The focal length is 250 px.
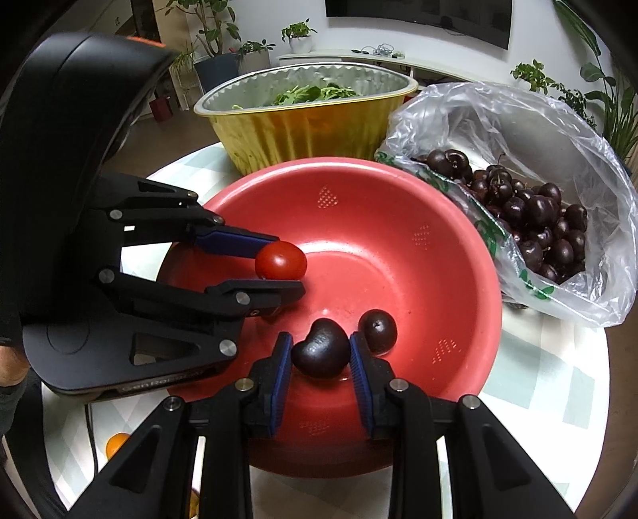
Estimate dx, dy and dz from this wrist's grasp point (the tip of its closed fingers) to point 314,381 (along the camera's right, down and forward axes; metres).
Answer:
(-0.004, 0.026, 0.009)

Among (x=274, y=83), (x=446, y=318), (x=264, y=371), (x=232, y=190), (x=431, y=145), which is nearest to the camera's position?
(x=264, y=371)

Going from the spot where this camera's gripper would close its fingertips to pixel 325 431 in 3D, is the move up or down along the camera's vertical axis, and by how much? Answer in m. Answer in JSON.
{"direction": "down", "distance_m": 0.036}

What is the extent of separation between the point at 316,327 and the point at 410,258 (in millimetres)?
91

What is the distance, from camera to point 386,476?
10.6cm

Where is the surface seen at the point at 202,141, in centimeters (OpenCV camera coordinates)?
(-81.6, -94.7, 137.1)

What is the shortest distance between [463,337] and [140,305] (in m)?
0.144

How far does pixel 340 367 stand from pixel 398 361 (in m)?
0.047

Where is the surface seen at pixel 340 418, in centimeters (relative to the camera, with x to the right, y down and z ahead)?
(1.1, 7.2, 11.1)

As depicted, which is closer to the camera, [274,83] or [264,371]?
[264,371]

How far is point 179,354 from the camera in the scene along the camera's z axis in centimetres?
7.6

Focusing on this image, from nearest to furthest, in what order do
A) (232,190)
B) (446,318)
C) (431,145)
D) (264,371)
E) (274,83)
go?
(264,371), (446,318), (232,190), (431,145), (274,83)

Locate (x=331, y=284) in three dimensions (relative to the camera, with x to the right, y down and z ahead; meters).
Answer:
(0.008, 0.005, 0.176)

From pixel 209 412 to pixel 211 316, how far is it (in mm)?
40

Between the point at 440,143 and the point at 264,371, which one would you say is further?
the point at 440,143

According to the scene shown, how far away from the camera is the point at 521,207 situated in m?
0.156

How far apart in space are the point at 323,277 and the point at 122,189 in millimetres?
148

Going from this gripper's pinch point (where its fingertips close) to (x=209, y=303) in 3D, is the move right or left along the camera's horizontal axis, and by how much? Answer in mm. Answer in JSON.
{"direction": "left", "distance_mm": 47}

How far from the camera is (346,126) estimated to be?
0.552ft

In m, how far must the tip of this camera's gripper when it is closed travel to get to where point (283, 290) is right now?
0.036

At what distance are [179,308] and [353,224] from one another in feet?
0.459

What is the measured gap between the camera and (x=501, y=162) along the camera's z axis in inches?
7.49

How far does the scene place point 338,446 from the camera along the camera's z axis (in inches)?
3.26

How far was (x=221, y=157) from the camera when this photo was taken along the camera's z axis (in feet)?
0.961

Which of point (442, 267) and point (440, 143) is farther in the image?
point (440, 143)

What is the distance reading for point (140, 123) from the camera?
2.153 metres

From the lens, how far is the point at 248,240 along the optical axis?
0.471ft
